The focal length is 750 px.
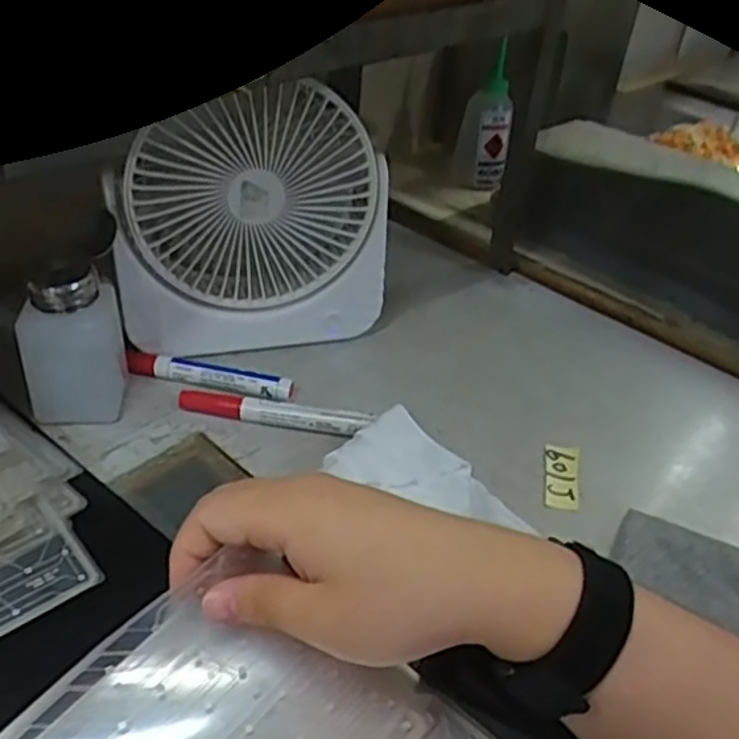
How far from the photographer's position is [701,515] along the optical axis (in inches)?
18.78

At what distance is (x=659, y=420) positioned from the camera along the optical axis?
1.783 feet

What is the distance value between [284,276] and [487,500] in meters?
0.221

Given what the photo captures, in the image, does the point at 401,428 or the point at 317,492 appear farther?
the point at 401,428

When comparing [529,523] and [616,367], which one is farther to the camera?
[616,367]

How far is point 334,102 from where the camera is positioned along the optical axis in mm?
479

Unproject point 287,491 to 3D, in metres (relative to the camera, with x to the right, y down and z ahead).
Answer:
(-0.033, 0.049, 0.303)

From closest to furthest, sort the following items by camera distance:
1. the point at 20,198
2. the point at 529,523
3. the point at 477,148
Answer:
1. the point at 529,523
2. the point at 20,198
3. the point at 477,148

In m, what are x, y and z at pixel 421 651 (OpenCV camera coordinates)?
(0.020, 0.106, 0.283)

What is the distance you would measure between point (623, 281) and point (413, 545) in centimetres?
49.7

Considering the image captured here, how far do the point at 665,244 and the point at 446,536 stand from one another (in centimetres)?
47.5

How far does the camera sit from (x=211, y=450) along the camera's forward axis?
1.591 ft

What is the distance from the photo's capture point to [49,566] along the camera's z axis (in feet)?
1.241

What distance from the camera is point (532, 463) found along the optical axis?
0.492m

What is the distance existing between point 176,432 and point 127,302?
101 mm

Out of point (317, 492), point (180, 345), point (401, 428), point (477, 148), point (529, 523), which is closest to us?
point (317, 492)

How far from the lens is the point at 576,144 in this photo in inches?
32.16

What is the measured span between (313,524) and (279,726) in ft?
0.290

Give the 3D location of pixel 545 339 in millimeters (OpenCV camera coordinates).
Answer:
(140, -24, 600)

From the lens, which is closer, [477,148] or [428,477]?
[428,477]

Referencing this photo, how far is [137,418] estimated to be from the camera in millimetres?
502

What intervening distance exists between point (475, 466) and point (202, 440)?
178mm

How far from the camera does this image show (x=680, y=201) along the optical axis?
646 millimetres
